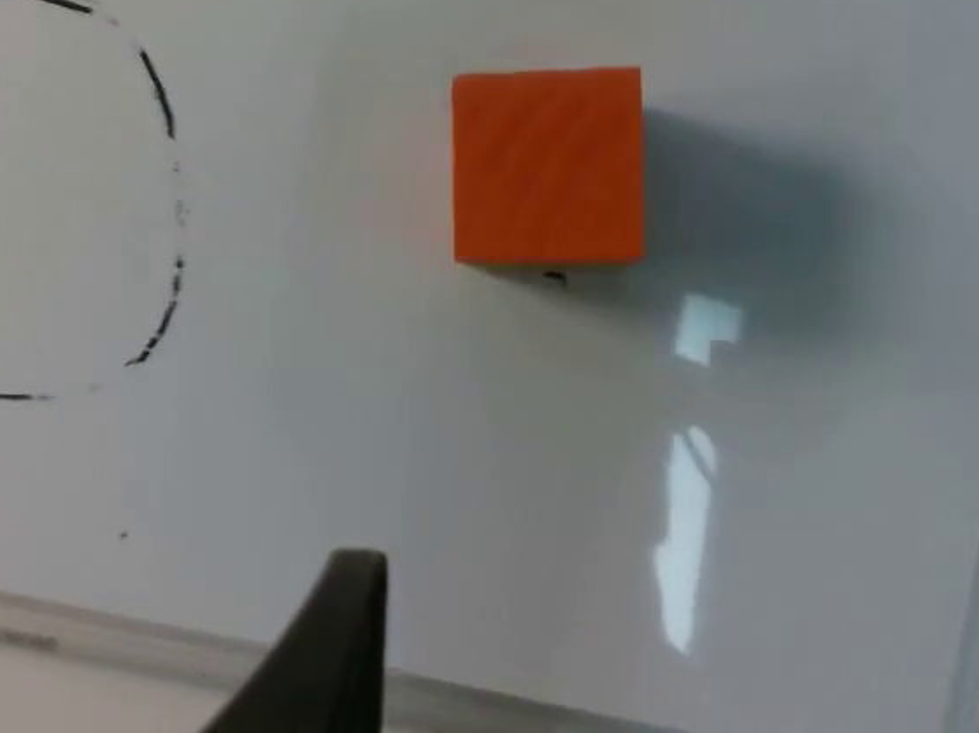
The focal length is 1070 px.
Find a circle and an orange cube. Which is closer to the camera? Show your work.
Circle: at (28, 190), depth ~ 34.2 cm
Orange cube: at (548, 162), depth ~ 26.4 cm
Comparison: 26.4 < 34.2
Closer to the camera: orange cube
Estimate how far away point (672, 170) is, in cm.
31.6
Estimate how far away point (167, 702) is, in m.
0.35
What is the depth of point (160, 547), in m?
0.34
